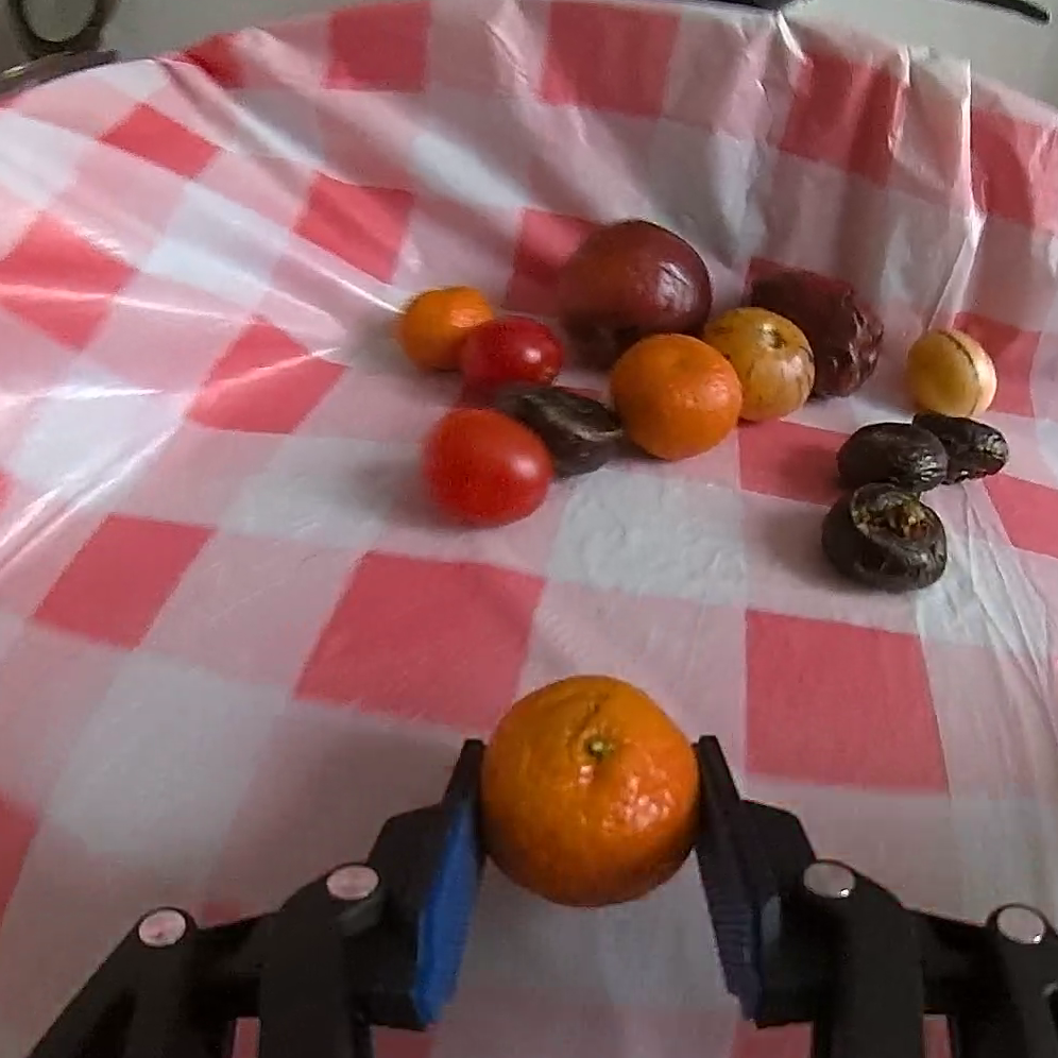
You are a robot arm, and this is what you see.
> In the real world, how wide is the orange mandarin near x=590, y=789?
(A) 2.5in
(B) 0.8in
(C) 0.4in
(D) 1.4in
D
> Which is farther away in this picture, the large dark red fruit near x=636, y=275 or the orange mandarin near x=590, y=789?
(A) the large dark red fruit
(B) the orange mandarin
A
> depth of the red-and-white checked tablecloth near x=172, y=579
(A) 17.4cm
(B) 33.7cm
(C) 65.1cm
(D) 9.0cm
A
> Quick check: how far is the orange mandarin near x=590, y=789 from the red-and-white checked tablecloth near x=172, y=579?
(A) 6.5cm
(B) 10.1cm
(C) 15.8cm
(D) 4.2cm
C
